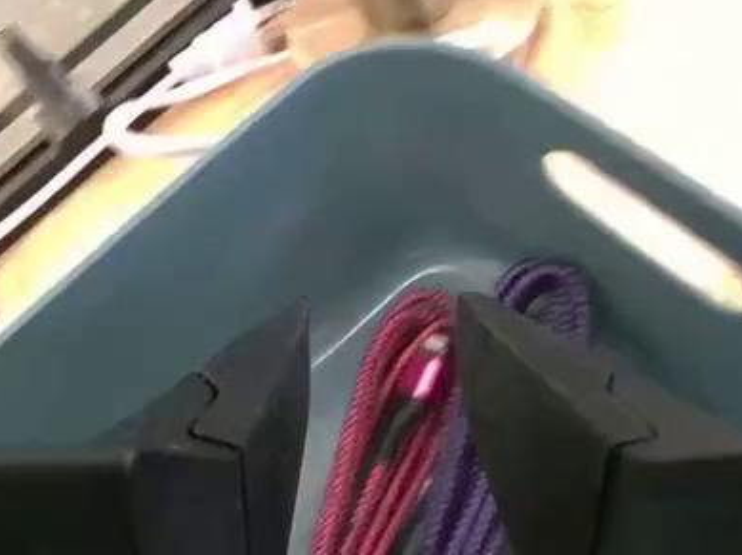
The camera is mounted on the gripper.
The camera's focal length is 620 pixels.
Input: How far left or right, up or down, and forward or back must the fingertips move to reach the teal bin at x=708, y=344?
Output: Should be 2.6 in right, 0.4 in down and 0.4 in forward.
